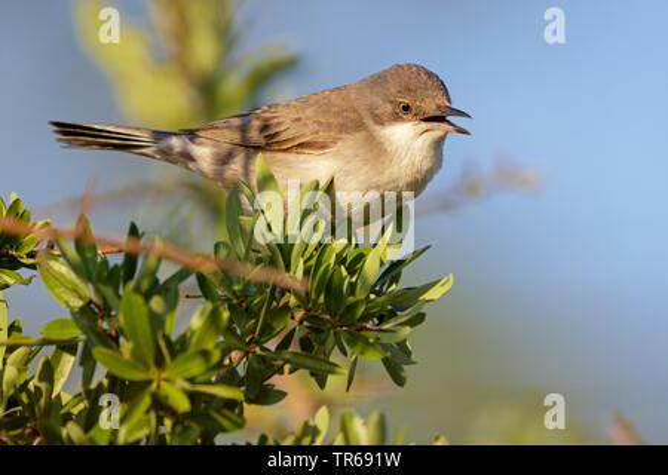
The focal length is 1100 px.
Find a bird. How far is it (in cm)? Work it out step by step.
Location: (310, 135)
Opposite edges: (61, 141), (465, 129)
Size in pixels = √((465 − 61)² + (141 − 129)²) = 404 px
Physical size ≈ 12.9 cm
Depth = focal length × physical size ÷ size in pixels = 1100 × 12.9 ÷ 404 = 35.1 cm
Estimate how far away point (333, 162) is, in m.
0.341
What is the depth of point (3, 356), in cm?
20.5
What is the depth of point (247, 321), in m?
0.207
